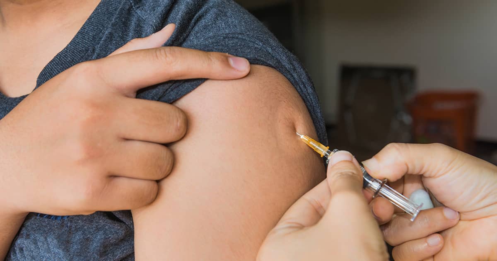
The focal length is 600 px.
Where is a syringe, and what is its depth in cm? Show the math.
Pixel: (370, 181)
Endpoints: (296, 134), (418, 213)
Span in pixels = sqrt((418 - 296)^2 + (213 - 134)^2) = 145 px
Physical span: about 9.0 cm
Distance from the camera = focal length * physical span / span in pixels = 600 * 9.0 / 145 = 37.2 cm
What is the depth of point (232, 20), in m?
0.381
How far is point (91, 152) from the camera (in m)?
0.324
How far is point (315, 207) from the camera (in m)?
0.352
